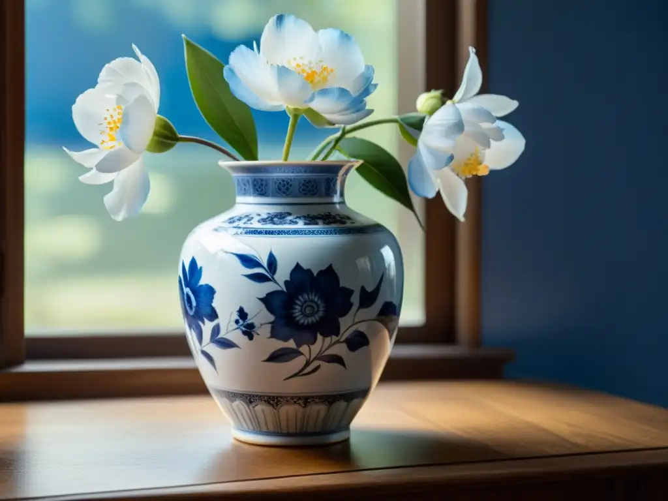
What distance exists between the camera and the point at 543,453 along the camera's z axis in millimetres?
1062

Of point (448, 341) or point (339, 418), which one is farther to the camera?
point (448, 341)

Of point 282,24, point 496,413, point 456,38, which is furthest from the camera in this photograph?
point 456,38

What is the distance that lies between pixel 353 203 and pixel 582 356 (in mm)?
480

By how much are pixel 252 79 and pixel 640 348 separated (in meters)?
0.99

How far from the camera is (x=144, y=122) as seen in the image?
39.9 inches

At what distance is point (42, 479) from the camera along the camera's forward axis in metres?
0.94

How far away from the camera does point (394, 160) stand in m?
1.16

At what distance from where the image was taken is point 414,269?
1.61 meters

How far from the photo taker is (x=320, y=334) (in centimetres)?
102

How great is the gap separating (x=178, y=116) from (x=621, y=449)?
845 mm

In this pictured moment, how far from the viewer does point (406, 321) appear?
63.7 inches

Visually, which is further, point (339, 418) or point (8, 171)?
point (8, 171)

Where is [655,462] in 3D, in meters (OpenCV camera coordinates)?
(0.35, 0.23, 1.03)

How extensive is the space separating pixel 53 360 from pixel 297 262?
2.04 ft

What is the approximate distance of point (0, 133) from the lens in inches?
53.9

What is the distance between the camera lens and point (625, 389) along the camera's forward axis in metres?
1.67

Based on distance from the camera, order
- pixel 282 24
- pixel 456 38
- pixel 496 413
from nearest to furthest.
pixel 282 24 → pixel 496 413 → pixel 456 38

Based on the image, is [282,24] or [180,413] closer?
[282,24]

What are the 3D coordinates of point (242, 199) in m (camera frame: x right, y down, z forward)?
(-0.10, -0.06, 1.08)

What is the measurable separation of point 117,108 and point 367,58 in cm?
62

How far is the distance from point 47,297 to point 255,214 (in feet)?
1.86

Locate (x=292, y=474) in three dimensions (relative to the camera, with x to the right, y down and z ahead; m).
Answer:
(-0.04, 0.23, 0.96)
